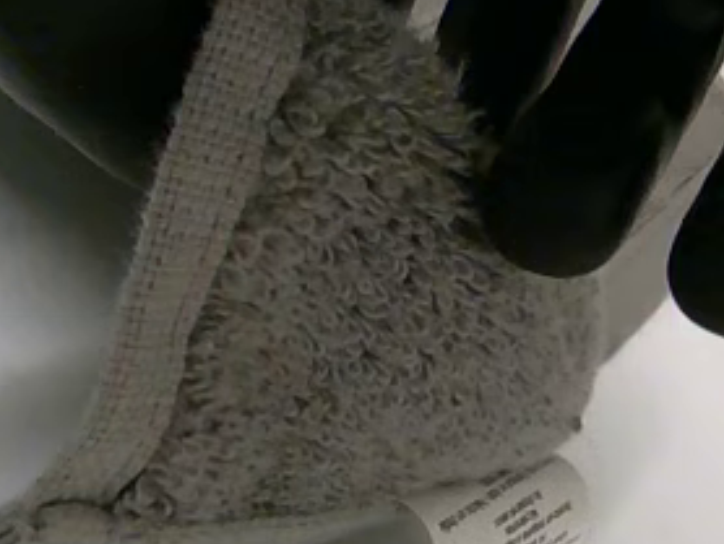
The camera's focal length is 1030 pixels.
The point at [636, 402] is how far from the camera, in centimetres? 25.5
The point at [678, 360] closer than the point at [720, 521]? no
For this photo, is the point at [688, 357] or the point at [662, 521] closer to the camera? point at [662, 521]
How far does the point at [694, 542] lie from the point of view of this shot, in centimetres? 22.7
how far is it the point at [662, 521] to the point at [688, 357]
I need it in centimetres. 6.6
